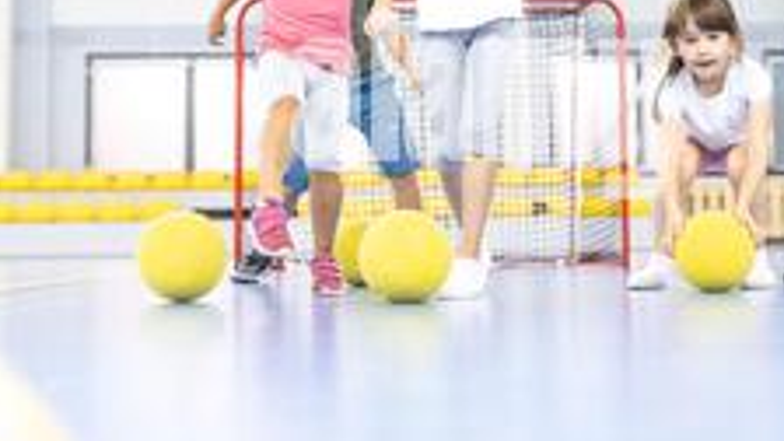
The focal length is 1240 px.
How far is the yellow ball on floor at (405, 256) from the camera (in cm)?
284.8
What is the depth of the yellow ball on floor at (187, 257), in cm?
309.0
